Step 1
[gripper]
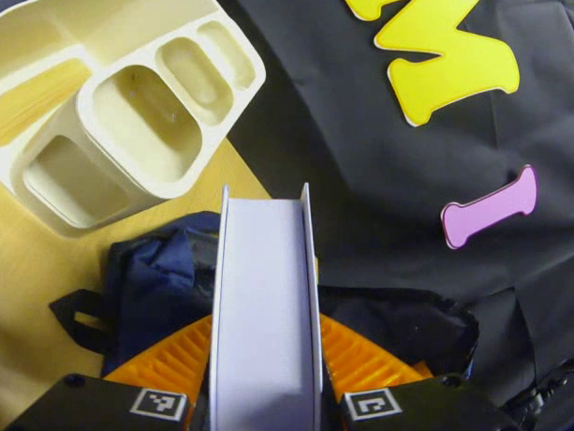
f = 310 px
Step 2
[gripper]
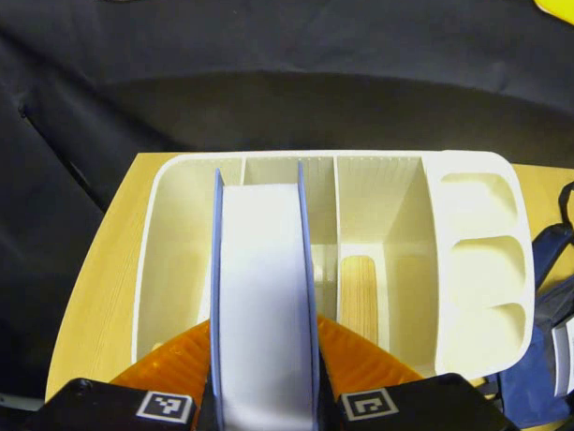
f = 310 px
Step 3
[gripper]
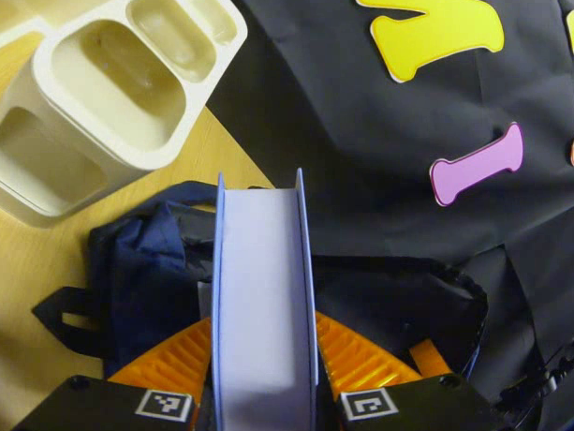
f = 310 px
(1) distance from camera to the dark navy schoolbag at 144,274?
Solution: ~21.6 cm
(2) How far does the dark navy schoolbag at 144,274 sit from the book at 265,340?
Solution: ~15.4 cm
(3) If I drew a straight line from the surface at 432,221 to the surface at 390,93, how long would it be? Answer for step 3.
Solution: ~37.3 cm
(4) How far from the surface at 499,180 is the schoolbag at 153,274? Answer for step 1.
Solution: ~67.9 cm
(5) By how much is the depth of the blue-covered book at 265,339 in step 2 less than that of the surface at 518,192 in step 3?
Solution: 50.6 cm
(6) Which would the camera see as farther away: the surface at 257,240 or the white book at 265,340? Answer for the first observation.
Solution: the surface at 257,240
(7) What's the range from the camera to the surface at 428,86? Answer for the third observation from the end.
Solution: ~44.6 cm
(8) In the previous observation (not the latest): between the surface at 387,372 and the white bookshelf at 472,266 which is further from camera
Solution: the white bookshelf at 472,266
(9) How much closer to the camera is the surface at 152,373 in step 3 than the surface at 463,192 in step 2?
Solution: 16.8 cm
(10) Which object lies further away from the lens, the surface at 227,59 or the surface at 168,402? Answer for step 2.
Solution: the surface at 227,59
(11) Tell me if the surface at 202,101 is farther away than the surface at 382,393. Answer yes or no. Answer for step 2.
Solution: yes
